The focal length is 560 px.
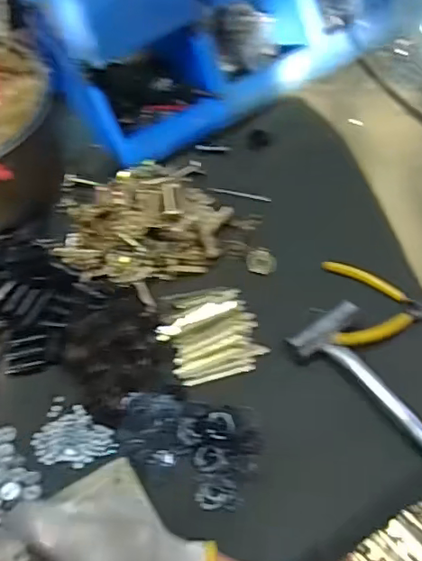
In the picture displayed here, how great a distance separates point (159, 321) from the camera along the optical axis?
58.7 centimetres

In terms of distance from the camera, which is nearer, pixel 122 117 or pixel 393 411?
pixel 393 411

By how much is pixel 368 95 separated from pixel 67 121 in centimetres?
40.6

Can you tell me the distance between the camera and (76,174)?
2.304 ft

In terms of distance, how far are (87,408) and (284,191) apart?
35.5cm

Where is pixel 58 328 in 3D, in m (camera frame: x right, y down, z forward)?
(-0.162, 0.050, 0.581)

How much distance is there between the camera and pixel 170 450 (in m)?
0.514

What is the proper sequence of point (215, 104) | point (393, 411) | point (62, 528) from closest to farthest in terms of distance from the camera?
1. point (62, 528)
2. point (393, 411)
3. point (215, 104)

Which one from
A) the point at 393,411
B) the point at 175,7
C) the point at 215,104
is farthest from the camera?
the point at 215,104

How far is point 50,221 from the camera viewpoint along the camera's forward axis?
2.274 feet

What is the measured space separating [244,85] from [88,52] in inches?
8.83

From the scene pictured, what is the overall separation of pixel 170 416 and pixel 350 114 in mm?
474

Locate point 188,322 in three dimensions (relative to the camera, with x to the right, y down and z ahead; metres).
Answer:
(-0.024, 0.044, 0.587)

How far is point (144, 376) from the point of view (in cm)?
55.3

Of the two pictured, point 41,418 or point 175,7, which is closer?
point 41,418

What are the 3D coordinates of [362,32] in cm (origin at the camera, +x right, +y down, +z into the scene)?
(20.2, -33.3, 77.0)

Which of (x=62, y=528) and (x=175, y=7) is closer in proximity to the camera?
(x=62, y=528)

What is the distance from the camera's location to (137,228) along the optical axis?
2.020 feet

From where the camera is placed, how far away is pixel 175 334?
0.577m

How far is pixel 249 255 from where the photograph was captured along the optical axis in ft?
2.070

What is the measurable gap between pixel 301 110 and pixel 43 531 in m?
0.615

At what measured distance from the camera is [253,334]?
58.5cm

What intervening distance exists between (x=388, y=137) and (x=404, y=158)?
0.039m
